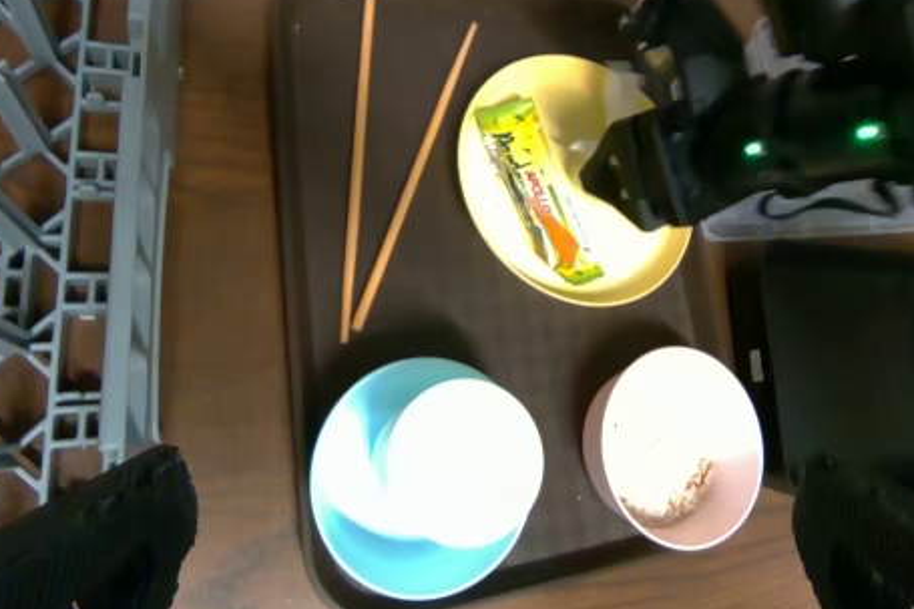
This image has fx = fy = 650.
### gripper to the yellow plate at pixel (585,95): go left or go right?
right

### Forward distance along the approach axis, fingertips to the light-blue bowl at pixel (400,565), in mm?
166 mm

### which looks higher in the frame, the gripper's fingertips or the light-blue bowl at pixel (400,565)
the gripper's fingertips

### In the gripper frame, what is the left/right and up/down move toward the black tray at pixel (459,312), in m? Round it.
left by 0.02 m, then down by 0.15 m

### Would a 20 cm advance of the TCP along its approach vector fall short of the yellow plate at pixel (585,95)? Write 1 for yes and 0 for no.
1

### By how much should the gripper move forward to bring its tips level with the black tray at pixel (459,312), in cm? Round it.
29 cm

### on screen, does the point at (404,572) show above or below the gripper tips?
below

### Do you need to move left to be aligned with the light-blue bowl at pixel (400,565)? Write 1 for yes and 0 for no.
1

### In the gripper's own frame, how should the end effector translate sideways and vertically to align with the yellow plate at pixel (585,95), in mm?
right by 72 mm, then down by 37 mm

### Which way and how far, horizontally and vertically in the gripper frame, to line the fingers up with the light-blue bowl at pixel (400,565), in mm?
left by 47 mm, then down by 228 mm

